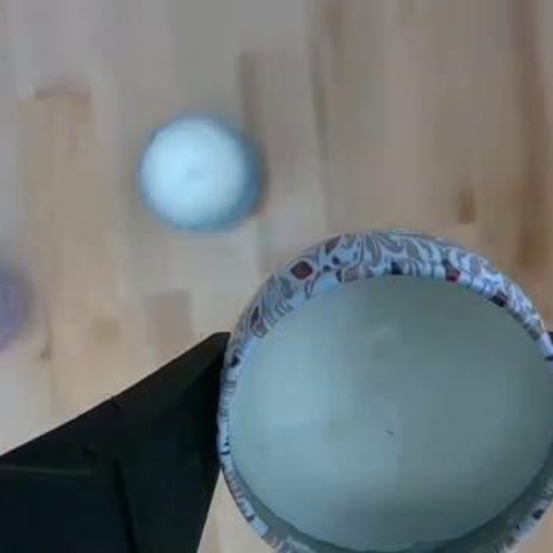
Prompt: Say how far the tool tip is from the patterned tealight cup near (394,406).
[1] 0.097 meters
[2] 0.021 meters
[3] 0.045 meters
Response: [2]

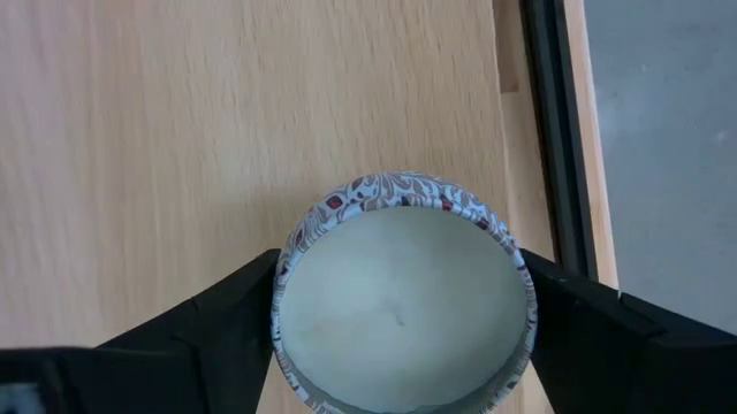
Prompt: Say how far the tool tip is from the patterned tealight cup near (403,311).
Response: 0.019 meters.

